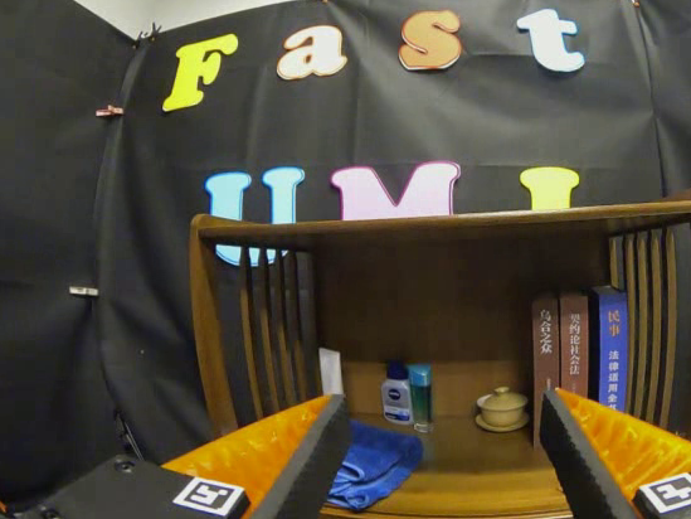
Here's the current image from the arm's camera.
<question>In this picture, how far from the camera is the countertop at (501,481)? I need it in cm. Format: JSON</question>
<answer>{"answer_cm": 42.6}</answer>
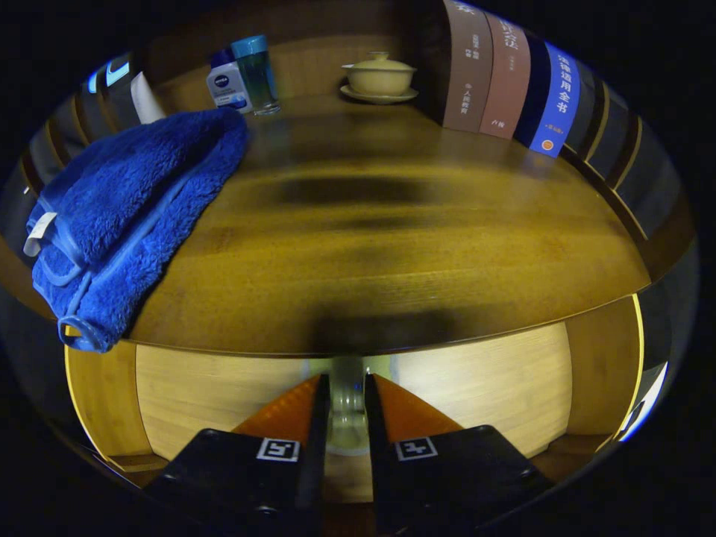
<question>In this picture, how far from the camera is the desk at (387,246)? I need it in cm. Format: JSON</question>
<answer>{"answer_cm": 10.4}</answer>
